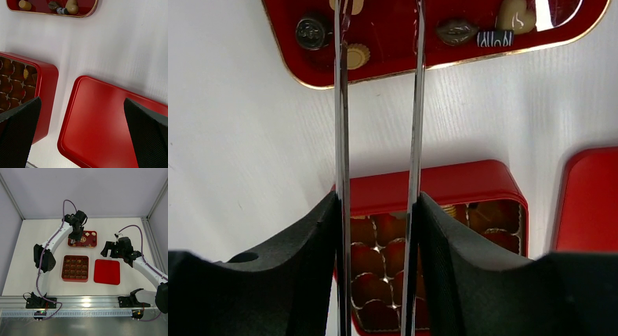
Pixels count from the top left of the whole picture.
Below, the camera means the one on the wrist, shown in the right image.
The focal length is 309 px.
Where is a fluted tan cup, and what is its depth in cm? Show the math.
Position in the image: (359, 54)
Opposite edges: (358, 44), (358, 67)
Size in the image = 67 − 44 = 23 px
Real size ≈ 1.8 cm
Depth = focal length × real size ÷ size in the image = 309 × 1.8 ÷ 23 = 24.2 cm
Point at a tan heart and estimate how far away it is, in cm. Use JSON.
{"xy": [514, 13], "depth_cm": 21.9}
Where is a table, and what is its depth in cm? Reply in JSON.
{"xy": [228, 128], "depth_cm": 29.7}
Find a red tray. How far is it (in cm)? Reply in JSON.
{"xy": [462, 59], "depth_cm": 23.0}
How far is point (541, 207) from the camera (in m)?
0.31
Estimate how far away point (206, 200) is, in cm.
34.3
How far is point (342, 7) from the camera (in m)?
0.23
